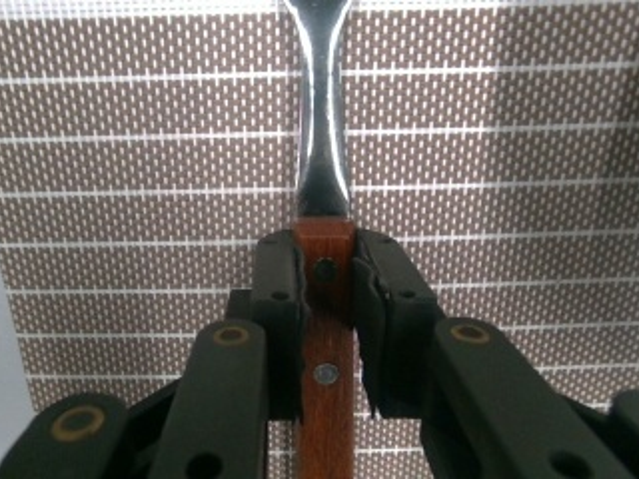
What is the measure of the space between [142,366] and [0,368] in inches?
1.63

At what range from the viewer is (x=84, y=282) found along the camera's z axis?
0.359 ft

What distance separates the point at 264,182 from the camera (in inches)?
4.09

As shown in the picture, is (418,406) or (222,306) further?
(222,306)

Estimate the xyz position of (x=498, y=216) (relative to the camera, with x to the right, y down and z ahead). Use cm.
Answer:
(4.4, -0.6, 11.1)

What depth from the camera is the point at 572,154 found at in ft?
0.351

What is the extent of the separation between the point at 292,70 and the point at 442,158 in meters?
0.040

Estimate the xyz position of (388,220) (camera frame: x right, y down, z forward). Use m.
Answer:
(0.017, -0.005, 0.109)

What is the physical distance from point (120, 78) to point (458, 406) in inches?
3.62

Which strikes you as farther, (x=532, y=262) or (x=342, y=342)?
(x=532, y=262)

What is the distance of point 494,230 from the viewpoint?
11.2 centimetres

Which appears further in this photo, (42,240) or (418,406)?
(42,240)

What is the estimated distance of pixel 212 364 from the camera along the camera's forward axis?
62mm

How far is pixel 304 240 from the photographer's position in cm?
8.7

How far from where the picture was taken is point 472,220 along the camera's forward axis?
0.111 metres

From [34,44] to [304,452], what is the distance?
107mm

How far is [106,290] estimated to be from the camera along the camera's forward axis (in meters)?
0.110

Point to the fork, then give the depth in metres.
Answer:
[322, 150], 0.100 metres
